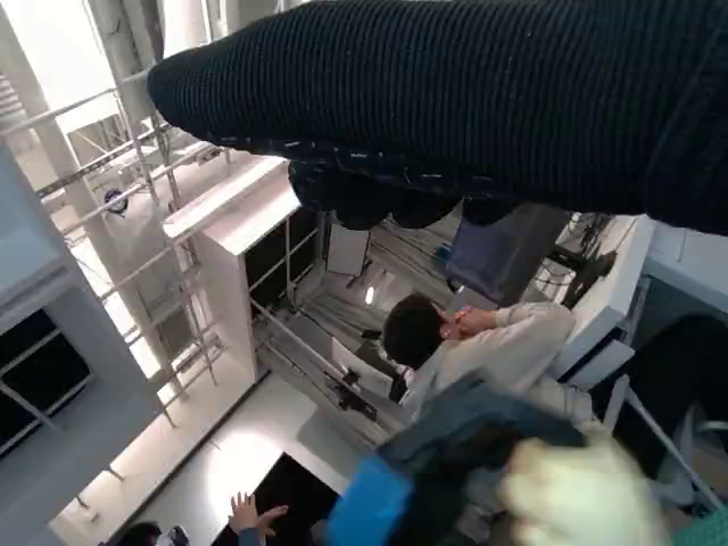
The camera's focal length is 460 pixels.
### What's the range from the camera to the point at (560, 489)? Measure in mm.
232mm

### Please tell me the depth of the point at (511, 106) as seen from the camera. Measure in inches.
3.3in

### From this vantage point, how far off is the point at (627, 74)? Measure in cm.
7.4cm

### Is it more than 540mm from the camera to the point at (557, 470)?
no

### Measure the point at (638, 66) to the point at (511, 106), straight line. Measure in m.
0.020m

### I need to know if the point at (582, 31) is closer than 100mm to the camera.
yes

